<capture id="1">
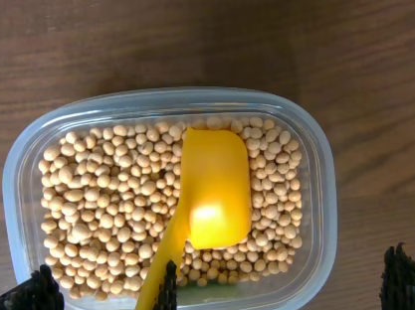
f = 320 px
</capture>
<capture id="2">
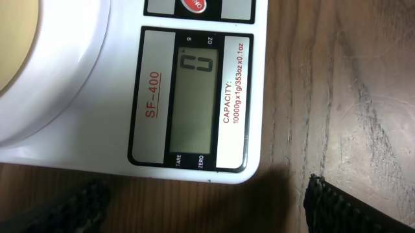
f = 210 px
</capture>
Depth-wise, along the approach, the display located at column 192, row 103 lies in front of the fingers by 24 mm.
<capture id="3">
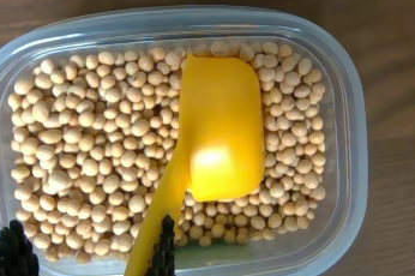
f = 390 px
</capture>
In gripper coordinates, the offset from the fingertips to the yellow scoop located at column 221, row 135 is 1 mm right, 0 mm up and 64 mm forward.
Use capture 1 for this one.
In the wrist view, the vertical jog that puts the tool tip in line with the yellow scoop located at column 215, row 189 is 4 mm up.
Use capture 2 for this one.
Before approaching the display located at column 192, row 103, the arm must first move 7 mm left and 33 mm up.
